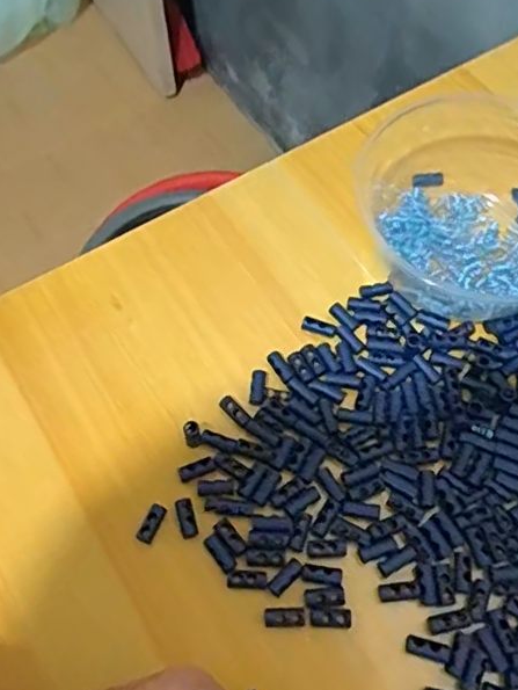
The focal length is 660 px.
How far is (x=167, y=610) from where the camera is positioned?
11.76 inches

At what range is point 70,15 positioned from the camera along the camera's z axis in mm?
1175

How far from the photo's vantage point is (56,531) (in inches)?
12.63

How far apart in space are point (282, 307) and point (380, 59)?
0.525 m

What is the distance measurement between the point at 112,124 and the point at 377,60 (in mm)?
501

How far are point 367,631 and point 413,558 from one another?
0.039 meters

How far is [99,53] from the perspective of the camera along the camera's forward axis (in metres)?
1.135

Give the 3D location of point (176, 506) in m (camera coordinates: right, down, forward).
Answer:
(-0.040, 0.079, 0.321)

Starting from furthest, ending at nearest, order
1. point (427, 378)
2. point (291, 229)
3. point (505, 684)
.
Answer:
1. point (291, 229)
2. point (427, 378)
3. point (505, 684)

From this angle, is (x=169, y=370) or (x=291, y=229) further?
(x=291, y=229)

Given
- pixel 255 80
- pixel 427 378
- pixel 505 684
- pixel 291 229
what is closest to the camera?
pixel 505 684

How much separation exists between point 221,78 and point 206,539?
92.7cm

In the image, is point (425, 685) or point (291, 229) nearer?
point (425, 685)

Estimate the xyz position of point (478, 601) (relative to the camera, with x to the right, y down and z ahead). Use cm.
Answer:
(10.0, 11.7, 30.2)

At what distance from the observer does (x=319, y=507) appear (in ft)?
1.054

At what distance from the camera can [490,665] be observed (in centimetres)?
28.9

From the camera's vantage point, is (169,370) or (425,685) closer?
(425,685)

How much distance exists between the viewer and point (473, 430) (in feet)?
1.109

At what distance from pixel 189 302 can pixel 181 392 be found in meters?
0.055

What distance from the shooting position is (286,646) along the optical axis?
29.5cm

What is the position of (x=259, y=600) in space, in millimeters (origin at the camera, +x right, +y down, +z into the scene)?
(0, 117, 302)

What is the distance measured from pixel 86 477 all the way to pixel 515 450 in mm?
217

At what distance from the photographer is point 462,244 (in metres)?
0.391
